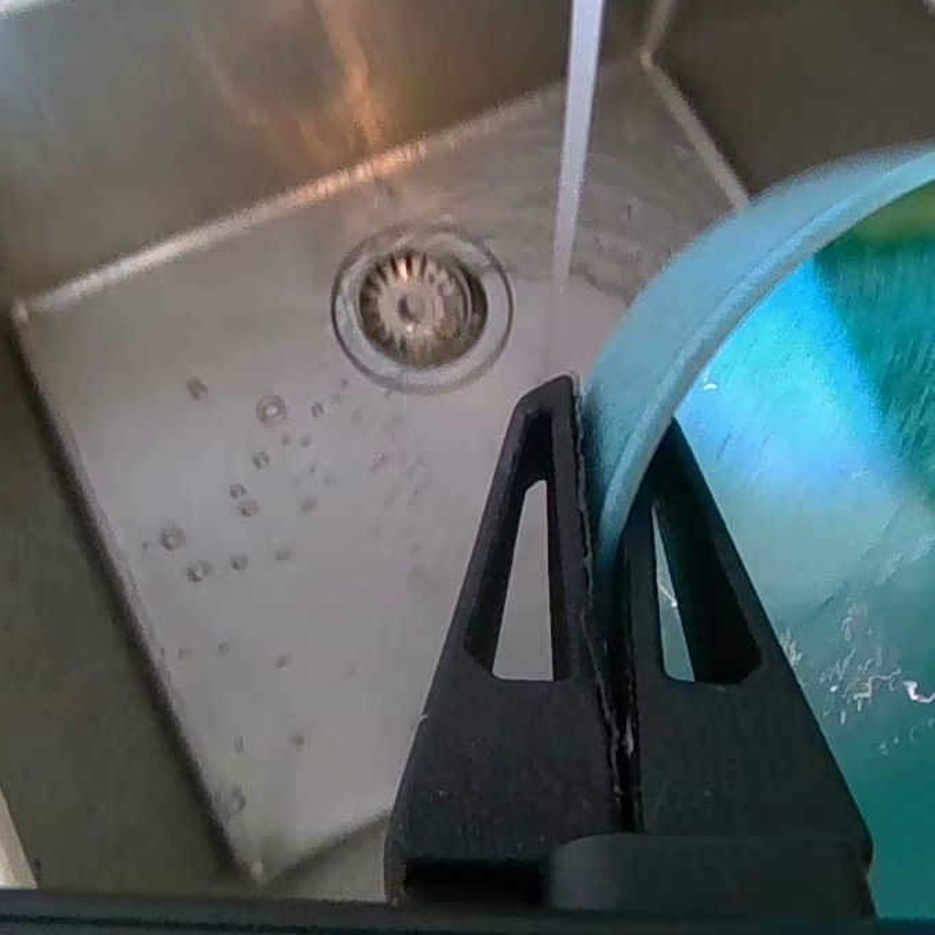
the drain strainer at (423, 296) how wide
Answer in inches. A rough figure will do. Format: JSON -> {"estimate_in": 5}
